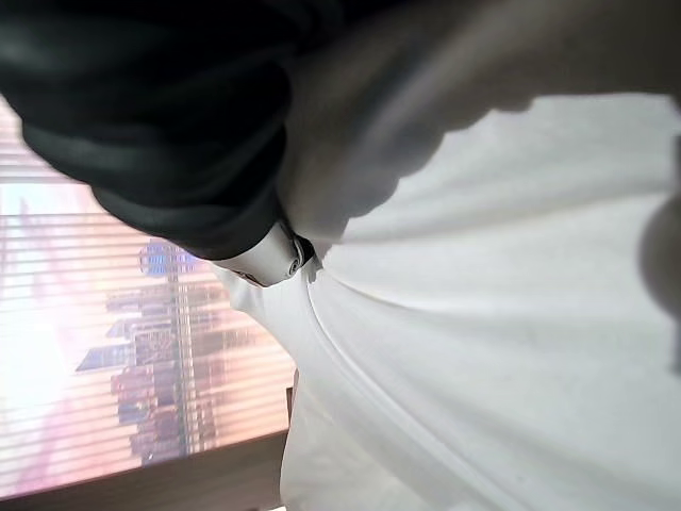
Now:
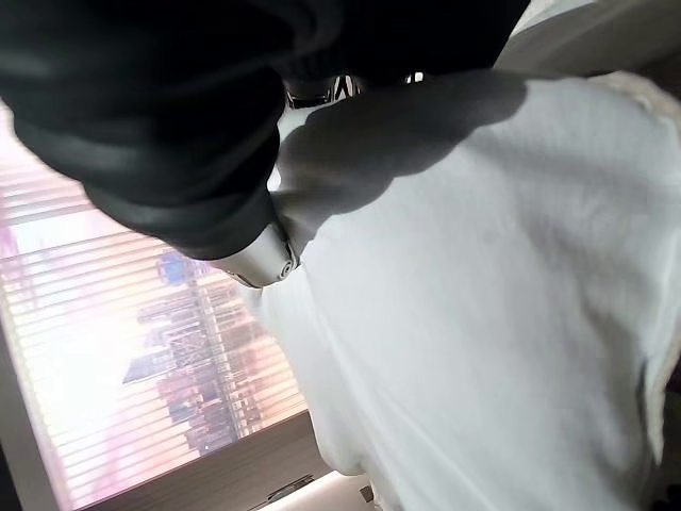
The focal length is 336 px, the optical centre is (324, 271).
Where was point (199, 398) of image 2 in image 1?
[153, 402]
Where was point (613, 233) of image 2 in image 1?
out of view
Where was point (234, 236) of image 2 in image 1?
on the gripper
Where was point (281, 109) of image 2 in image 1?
on the gripper
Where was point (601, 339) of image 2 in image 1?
out of view
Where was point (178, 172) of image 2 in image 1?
on the gripper
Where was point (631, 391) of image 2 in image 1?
out of view
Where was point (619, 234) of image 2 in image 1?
out of view
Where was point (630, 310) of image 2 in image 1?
out of view
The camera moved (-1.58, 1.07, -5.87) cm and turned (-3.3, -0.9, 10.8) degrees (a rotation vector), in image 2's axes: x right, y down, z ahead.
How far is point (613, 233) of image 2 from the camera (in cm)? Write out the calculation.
Same point in image 1: out of view, so can't triangulate
Estimated depth ~ 9.3 cm
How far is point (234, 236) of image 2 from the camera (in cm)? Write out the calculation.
Same point in image 1: it moves with the camera, so can't triangulate
Estimated depth ~ 7.7 cm
